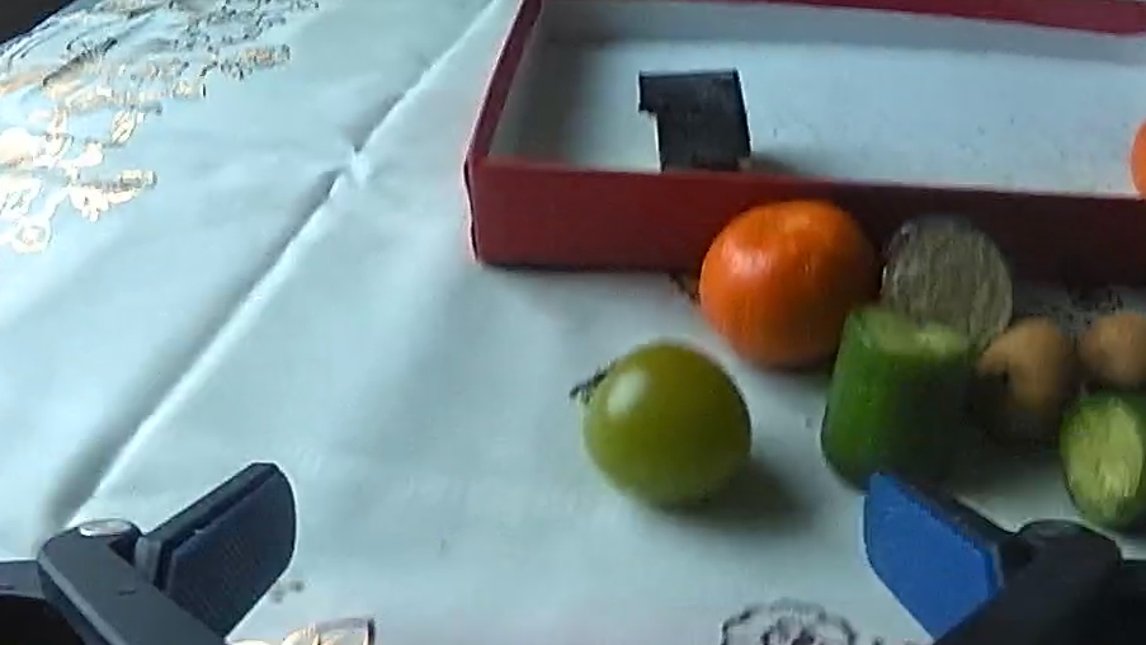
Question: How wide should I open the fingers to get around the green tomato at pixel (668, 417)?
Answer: 33mm

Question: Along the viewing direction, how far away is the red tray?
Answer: 371mm

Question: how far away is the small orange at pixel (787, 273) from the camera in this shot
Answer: 226mm

